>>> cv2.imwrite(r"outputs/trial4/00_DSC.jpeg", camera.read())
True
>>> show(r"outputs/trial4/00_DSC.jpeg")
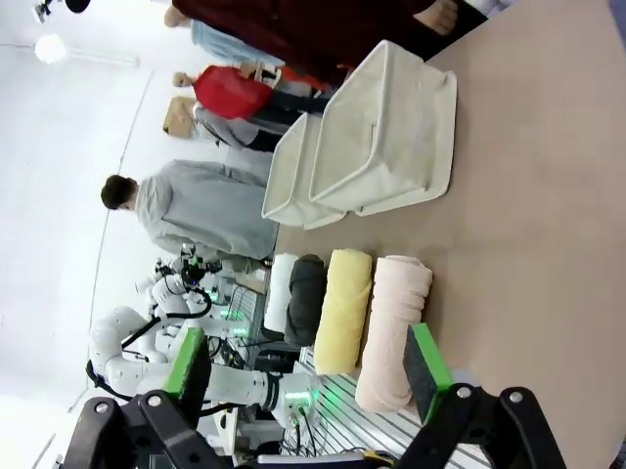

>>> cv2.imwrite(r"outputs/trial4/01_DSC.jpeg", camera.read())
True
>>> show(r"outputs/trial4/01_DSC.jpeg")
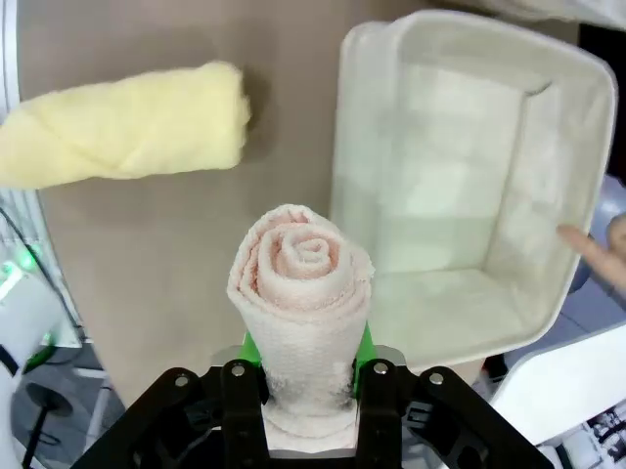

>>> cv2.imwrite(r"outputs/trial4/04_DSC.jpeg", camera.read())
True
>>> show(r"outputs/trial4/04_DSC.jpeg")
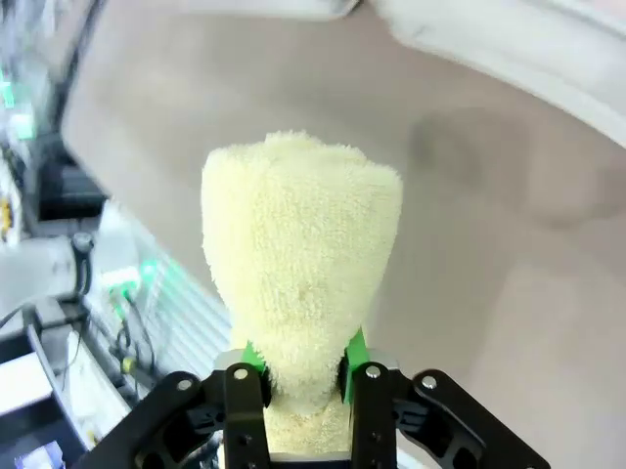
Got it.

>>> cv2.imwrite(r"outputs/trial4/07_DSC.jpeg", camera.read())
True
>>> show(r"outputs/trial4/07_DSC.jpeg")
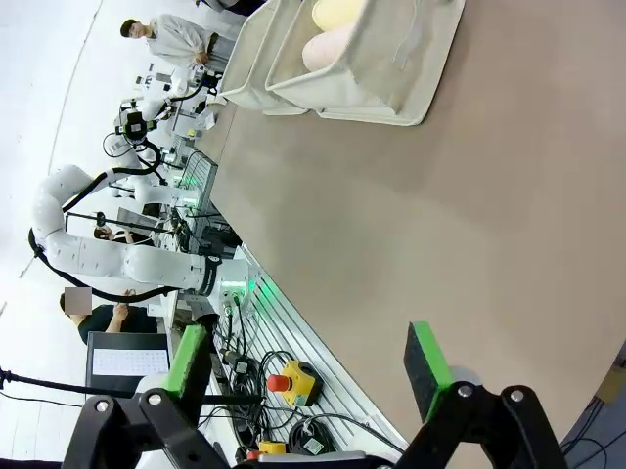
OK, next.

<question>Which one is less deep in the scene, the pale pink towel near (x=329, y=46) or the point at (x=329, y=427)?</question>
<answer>The pale pink towel near (x=329, y=46)</answer>
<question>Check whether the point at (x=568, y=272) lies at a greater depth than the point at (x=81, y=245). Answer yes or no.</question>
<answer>No</answer>
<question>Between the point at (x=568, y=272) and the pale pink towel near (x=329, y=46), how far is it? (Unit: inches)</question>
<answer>Roughly 17.3 in</answer>
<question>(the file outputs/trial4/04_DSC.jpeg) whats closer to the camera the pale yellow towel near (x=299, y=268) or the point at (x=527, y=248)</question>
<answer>The pale yellow towel near (x=299, y=268)</answer>
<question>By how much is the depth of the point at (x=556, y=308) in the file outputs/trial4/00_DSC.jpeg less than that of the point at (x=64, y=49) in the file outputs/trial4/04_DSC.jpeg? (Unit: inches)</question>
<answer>32.0 in</answer>
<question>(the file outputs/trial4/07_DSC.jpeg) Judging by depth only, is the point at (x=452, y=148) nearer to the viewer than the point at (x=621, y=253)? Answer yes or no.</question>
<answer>No</answer>
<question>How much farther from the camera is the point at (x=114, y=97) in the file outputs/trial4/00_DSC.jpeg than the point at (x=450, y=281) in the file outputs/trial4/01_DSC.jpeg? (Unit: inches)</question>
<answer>154.2 in</answer>
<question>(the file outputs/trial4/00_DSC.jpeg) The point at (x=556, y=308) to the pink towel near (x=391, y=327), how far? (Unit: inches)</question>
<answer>Roughly 8.5 in</answer>
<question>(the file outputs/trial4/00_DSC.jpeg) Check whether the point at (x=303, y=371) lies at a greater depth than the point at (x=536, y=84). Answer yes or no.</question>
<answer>Yes</answer>
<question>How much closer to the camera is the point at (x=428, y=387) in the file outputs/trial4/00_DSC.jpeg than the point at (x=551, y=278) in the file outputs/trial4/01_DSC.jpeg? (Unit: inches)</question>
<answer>7.9 in</answer>
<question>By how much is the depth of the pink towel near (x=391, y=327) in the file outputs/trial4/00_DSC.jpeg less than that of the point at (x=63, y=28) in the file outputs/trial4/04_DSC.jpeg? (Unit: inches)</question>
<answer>27.3 in</answer>
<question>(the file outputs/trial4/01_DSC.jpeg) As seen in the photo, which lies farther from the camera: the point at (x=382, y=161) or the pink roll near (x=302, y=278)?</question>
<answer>The point at (x=382, y=161)</answer>
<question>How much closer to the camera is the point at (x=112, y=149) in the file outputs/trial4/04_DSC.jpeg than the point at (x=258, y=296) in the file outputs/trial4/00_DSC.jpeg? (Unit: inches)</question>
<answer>68.8 in</answer>
